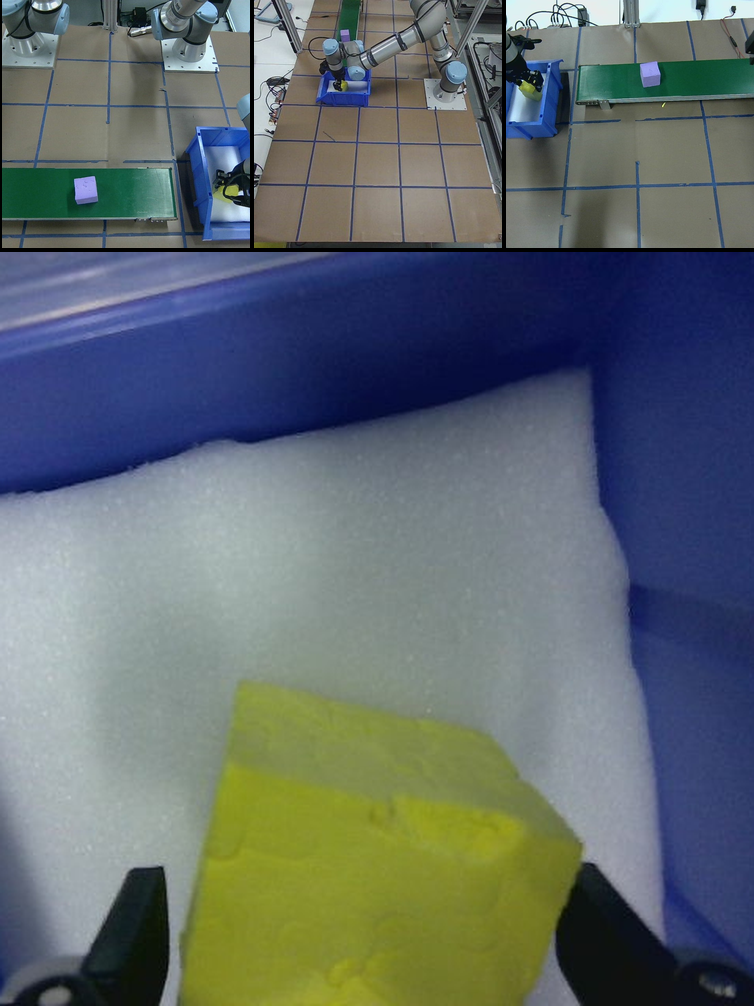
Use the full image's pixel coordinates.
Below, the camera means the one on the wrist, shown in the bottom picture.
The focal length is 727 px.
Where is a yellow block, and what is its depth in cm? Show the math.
Pixel: (376, 865)
Endpoints: (206, 840), (559, 917)
Span in the image = √((559 - 206)² + (917 - 840)²) = 361 px
Physical span ≈ 6.0 cm
Distance from the camera = focal length × physical span / span in the image = 727 × 6.0 / 361 = 12.1 cm
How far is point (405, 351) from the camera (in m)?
0.150
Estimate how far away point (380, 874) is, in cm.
11.9
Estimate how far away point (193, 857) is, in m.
0.182
